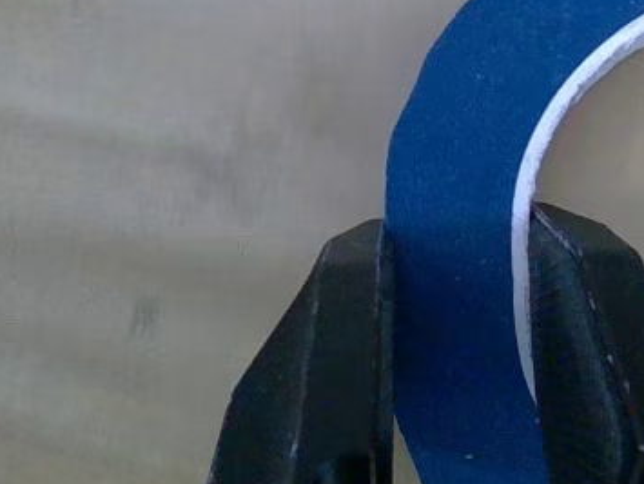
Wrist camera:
- The point at (104,338) nearer to the lens than the point at (461,169)?
- nope
- Distance of the point at (369,363) from the lens in metres?
- 0.067 m
- Which sits further from the lens, the point at (282,359) or the point at (209,17)?
- the point at (209,17)
- does the point at (610,323) exceed 0.09 m in distance from the camera
- nope
- Could you estimate how far the point at (407,46) is from the camera in metres?
- 0.111 m
